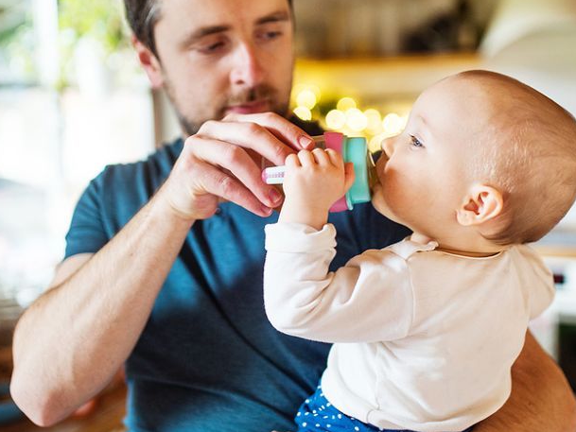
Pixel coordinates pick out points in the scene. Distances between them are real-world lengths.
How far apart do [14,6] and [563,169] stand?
226cm

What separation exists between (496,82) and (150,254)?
21.5 inches

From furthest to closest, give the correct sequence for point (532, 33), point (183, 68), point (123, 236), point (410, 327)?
1. point (532, 33)
2. point (183, 68)
3. point (123, 236)
4. point (410, 327)

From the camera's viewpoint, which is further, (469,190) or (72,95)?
(72,95)

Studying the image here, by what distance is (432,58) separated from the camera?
350cm

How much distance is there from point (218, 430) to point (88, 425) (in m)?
0.69

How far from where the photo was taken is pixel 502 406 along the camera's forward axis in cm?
97

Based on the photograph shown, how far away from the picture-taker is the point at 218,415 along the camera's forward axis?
1.07 m

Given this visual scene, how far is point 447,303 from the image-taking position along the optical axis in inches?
31.2

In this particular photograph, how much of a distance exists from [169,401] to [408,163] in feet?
1.99

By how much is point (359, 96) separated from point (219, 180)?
319cm

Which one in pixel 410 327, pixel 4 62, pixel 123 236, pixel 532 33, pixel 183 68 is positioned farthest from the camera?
pixel 532 33

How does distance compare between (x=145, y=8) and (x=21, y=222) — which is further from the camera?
(x=21, y=222)

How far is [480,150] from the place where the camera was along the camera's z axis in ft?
2.61

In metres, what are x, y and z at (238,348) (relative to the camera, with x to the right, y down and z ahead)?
(-0.08, 0.22, 1.07)

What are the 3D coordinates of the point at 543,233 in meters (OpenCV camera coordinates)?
(0.35, 0.02, 0.87)

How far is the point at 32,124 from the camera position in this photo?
8.36 feet

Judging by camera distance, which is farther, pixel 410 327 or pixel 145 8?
pixel 145 8

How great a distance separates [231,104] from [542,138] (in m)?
0.56

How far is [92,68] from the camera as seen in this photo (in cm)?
259

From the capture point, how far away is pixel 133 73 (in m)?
2.86

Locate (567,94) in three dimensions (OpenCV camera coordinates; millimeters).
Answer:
(1578, -688, 3539)

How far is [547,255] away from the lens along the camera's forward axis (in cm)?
301
